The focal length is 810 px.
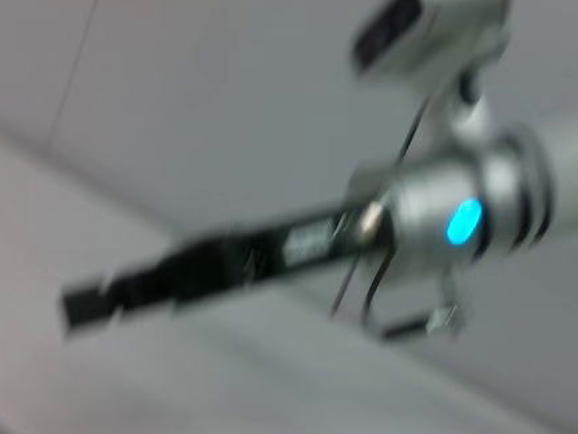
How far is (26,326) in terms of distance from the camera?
534 mm

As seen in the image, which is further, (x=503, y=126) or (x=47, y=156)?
(x=47, y=156)

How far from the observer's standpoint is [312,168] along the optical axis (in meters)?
0.842

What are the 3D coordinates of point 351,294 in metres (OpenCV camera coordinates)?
(0.064, 0.079, 0.832)

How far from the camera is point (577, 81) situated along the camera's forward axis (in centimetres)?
74.6

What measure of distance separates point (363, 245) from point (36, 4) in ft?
2.241

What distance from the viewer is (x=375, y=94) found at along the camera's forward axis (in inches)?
32.10

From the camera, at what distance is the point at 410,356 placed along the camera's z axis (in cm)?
80.8

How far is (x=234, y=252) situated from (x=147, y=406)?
168mm

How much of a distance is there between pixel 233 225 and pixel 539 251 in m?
0.317

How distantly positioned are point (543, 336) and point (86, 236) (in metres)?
0.440

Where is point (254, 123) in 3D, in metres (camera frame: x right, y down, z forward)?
(-0.036, -0.098, 0.862)

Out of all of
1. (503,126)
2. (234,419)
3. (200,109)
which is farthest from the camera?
(200,109)

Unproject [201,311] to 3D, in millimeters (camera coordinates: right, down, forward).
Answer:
(-75, 81, 696)

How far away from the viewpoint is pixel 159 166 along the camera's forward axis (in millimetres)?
903

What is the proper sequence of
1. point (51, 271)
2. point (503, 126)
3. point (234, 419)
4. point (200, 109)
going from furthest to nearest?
1. point (200, 109)
2. point (503, 126)
3. point (51, 271)
4. point (234, 419)

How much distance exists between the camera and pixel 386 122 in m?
0.813

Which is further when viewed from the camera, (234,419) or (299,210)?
(299,210)

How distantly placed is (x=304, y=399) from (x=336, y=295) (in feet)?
0.810

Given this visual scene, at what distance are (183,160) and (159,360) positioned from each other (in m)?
0.368

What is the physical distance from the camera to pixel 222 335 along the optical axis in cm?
66.1

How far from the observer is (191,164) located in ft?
2.918

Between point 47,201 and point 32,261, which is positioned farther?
point 47,201
